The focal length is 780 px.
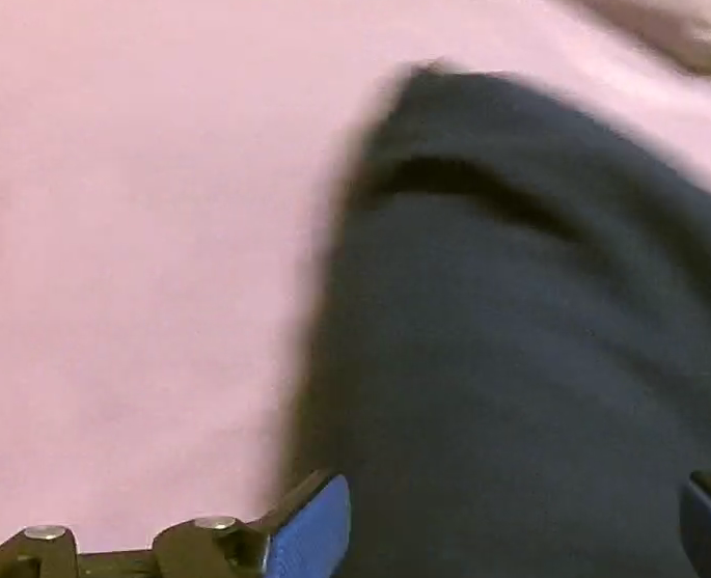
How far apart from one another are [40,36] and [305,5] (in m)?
0.19

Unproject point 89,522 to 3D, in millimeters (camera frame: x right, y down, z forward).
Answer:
(-82, 68, 217)

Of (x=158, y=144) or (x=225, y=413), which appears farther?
(x=158, y=144)

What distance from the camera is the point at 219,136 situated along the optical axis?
365mm

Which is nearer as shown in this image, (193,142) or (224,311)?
(224,311)

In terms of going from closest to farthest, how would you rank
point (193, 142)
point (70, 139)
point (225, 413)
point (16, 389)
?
point (16, 389)
point (225, 413)
point (70, 139)
point (193, 142)

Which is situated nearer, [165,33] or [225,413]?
[225,413]

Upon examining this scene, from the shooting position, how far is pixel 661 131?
663 mm

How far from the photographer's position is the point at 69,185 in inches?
11.79

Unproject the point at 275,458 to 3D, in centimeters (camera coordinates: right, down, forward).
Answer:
(-2.9, 5.8, 26.7)

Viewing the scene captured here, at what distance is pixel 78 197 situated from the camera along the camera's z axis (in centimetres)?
29.8

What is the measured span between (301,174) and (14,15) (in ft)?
0.56

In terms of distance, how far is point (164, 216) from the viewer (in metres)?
0.32

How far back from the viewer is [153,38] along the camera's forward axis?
385mm

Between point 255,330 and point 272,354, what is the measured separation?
0.47 inches

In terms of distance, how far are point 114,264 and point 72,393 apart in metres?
0.06

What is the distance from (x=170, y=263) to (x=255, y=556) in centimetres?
21.3

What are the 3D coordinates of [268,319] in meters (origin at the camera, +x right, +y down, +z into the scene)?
(-0.035, 0.012, 0.310)

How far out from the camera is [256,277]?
1.052 ft

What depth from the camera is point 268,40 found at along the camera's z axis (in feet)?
1.43

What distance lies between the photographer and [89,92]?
0.34m

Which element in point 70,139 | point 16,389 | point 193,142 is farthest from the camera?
point 193,142

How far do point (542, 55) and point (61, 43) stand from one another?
16.34 inches
